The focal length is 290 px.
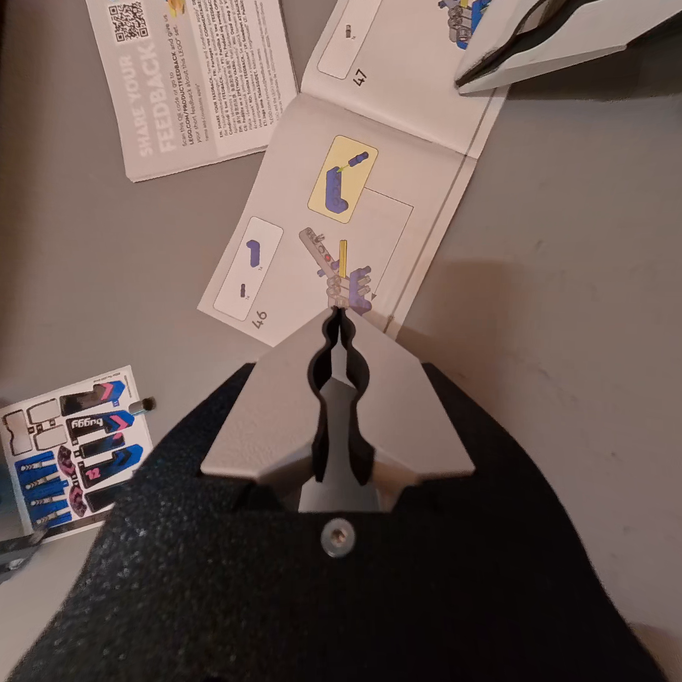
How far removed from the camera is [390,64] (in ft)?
0.50

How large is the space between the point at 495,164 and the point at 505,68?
0.04 meters

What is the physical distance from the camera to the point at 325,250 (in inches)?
6.11

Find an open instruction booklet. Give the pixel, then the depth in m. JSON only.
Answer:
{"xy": [391, 122], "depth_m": 0.153}

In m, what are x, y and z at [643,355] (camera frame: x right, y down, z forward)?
(0.150, 0.007, 0.142)

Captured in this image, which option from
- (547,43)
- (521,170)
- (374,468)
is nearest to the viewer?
(374,468)

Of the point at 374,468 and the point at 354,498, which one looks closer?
the point at 374,468

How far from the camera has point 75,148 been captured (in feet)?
0.55

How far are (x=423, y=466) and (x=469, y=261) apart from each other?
0.12 metres

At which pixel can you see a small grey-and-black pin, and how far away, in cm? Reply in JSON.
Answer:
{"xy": [142, 406], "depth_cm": 15.2}

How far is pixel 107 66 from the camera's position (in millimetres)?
161

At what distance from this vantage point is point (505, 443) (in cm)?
7.1

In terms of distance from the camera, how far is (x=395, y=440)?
7.2cm

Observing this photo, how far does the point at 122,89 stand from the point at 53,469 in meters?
0.22

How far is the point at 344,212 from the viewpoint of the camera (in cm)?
15.4

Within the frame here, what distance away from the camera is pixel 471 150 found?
0.15 m

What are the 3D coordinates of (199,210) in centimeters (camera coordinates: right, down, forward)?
(-8.0, -7.4, 16.1)

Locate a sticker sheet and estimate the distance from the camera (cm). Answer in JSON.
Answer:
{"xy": [74, 450], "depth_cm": 15.9}

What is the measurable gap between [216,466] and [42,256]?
192 millimetres

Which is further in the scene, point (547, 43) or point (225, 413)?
point (547, 43)
